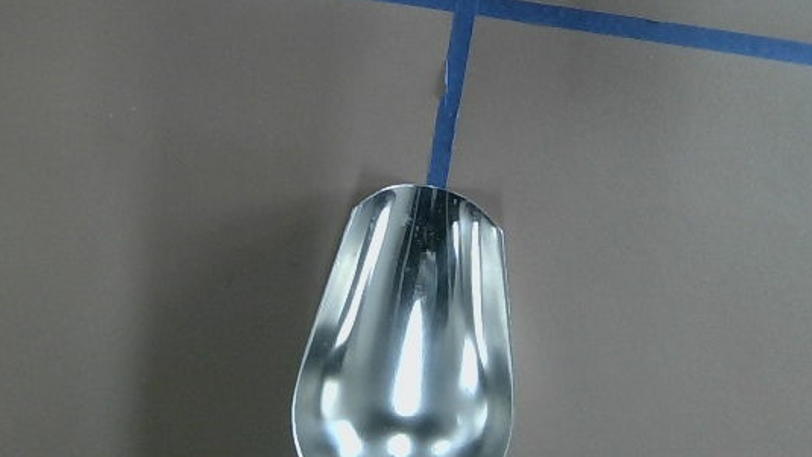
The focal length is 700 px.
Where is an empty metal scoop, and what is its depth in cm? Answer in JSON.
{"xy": [404, 410], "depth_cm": 31.6}
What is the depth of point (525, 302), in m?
0.34
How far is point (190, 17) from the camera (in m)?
0.34
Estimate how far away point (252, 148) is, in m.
0.34
